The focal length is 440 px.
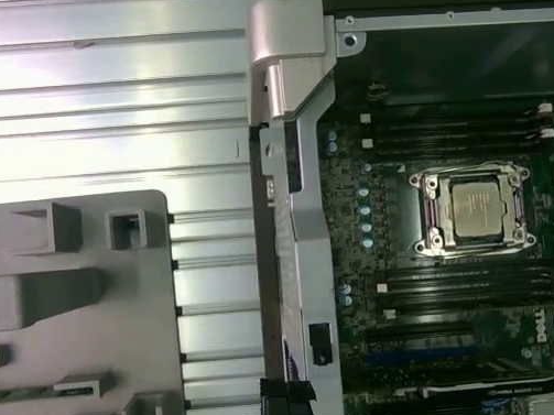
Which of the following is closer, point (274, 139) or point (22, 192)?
point (274, 139)

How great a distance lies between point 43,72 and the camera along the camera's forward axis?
0.376 metres

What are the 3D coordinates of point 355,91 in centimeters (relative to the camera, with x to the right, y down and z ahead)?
(5.8, -8.6, 33.5)

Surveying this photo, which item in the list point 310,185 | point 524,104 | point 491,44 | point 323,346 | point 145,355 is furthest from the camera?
point 524,104

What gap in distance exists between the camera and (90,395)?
0.344m

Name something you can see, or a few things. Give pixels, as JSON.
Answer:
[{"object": "grey fixture plate", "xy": [40, 326]}]

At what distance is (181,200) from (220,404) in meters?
0.177

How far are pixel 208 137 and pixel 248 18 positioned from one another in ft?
0.541

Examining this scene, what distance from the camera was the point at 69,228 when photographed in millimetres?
344

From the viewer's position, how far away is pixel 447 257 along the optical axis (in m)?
0.362

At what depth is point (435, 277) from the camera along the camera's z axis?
0.360 metres

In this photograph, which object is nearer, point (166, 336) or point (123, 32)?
point (166, 336)

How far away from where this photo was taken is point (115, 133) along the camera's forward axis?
14.76 inches

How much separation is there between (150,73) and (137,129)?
51 mm

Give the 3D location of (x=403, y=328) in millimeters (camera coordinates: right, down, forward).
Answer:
(103, 99, 354)

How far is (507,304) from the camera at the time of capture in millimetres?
361

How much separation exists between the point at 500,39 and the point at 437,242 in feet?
0.537

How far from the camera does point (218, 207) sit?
37.4 centimetres
